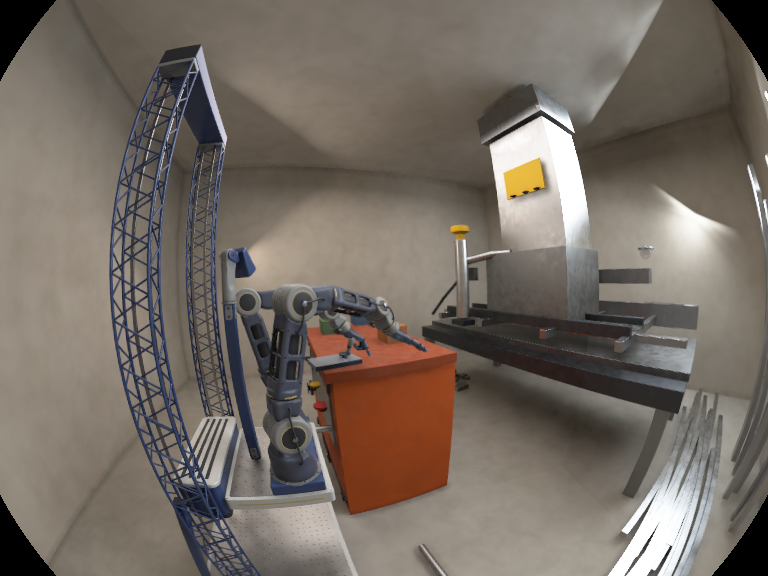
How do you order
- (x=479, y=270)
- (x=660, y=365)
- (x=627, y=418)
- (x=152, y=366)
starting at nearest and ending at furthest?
(x=660, y=365) → (x=627, y=418) → (x=152, y=366) → (x=479, y=270)

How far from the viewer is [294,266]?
3455 millimetres

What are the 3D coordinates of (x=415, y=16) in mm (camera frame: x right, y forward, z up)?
(204, 1042, 1760)

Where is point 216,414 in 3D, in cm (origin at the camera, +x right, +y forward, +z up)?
(-170.1, 207.8, -128.5)

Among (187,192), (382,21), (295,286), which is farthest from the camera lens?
(187,192)

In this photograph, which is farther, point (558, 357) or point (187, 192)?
point (187, 192)

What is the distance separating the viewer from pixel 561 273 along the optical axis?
1526mm

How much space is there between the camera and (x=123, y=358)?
1.433m

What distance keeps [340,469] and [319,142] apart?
10.631ft

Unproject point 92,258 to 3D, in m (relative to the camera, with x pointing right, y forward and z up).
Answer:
(-2.191, 1.082, 0.222)

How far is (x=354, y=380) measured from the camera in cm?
106.2

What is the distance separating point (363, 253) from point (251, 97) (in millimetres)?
2573

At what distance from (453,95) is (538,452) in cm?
308.2

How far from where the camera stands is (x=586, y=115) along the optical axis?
179.0cm

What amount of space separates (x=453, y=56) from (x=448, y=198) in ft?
9.795

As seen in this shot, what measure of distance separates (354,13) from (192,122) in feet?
4.248

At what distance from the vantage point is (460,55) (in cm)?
139.9

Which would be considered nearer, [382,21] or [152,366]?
[382,21]

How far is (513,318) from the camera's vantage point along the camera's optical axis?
6.321 feet

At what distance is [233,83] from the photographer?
1.476 meters

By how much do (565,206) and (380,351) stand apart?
168.7cm

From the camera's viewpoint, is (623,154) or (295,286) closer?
(295,286)

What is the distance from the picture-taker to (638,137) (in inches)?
67.11
